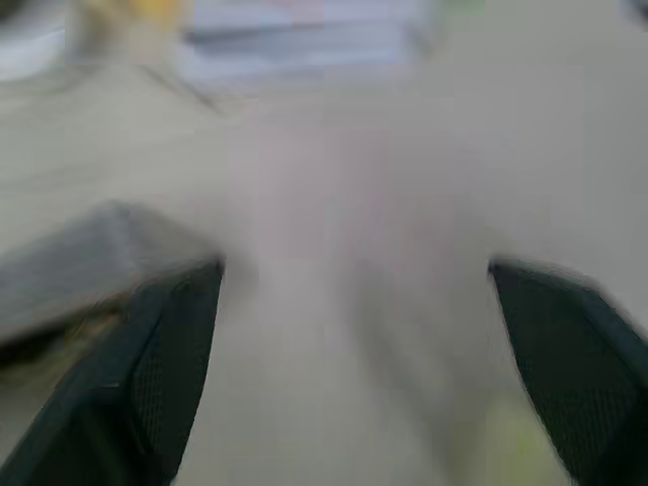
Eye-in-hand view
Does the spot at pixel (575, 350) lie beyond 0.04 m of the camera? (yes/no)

yes

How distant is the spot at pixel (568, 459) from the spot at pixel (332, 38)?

0.310 m

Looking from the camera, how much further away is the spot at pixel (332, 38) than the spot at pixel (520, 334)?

0.220 m

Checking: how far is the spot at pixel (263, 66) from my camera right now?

0.318 m

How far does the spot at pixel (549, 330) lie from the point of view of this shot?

0.077 m

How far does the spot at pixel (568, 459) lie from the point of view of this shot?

0.070 m

